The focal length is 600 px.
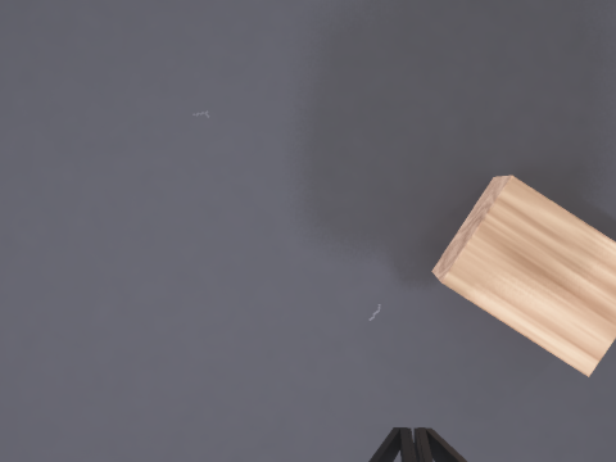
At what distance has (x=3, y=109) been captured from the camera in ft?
0.78

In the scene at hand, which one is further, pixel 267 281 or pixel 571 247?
pixel 267 281

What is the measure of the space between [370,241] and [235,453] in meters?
0.10

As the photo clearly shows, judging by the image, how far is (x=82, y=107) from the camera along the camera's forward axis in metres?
0.23

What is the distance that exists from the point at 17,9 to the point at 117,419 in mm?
160

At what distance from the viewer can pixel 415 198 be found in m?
0.23

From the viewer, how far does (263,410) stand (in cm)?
23.6

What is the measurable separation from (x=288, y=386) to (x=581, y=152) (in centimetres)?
14.2

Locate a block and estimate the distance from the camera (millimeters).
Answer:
(544,272), 194 millimeters

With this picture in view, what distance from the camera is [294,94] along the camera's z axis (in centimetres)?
22.6

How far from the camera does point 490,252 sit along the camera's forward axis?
19.5 cm

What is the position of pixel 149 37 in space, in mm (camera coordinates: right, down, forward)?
(-59, -72, 230)

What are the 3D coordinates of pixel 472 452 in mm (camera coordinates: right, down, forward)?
(64, 85, 229)

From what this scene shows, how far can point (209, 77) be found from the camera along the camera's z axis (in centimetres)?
22.9

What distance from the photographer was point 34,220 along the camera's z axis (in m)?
0.24

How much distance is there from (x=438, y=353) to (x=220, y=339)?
0.276 feet
